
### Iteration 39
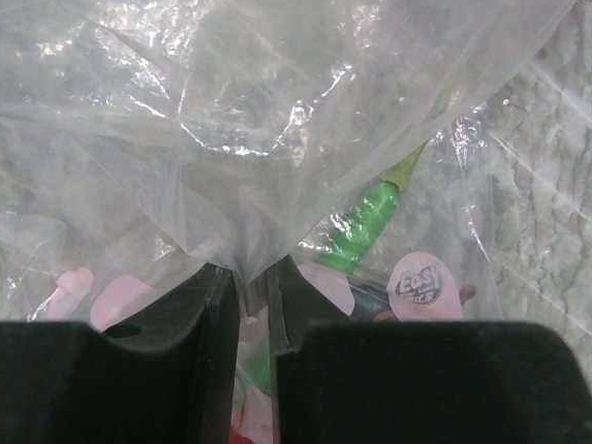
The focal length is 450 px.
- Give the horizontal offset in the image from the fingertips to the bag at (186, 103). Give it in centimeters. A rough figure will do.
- Something like 3 centimetres to the left.

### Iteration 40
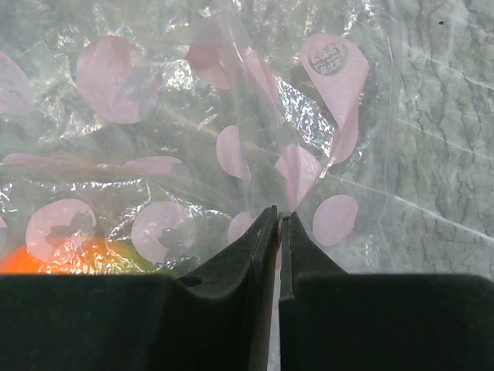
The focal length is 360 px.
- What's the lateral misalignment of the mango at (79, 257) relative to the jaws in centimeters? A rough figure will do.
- Maybe 9 centimetres to the left.
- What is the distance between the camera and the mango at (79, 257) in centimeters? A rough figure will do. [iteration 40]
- It's 16 centimetres away.
